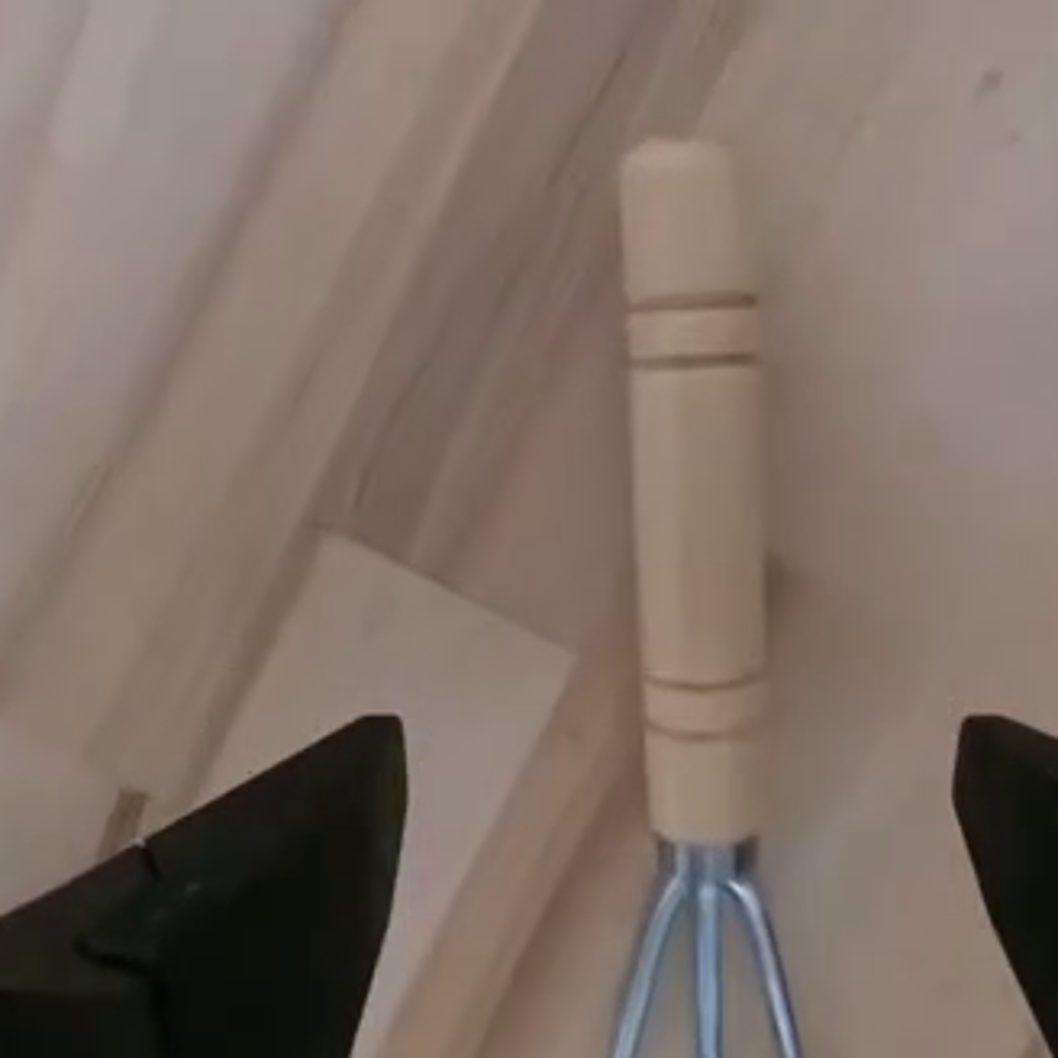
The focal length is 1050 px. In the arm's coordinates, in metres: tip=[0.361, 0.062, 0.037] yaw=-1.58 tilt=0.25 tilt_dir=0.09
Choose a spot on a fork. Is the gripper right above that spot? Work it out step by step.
Fork: at (685, 743)
Where the gripper would land: (676, 706)
Offset right in the image ≈ 0.002 m
Offset up in the image ≈ -0.005 m
Image right, in the arm's axes = (cos(yaw), sin(yaw)) = (cos(-1.58), sin(-1.58)) = (-0.009, -1.000)
Image up, in the arm's axes = (-sin(yaw), cos(yaw)) = (1.000, -0.009)
Move = offset right · image right + offset up · image up = 0.002 · (-0.009, -1.000) + (-0.005) · (1.000, -0.009) = (-0.005, -0.002) m
Target = tip + move = (0.361, 0.062) + (-0.005, -0.002) = (0.356, 0.060) m
Distance to move = √((-0.005)² + (-0.002)²) = 0.005 m
Lined up (within 0.02 m)? 0.005 < 0.02, so yes
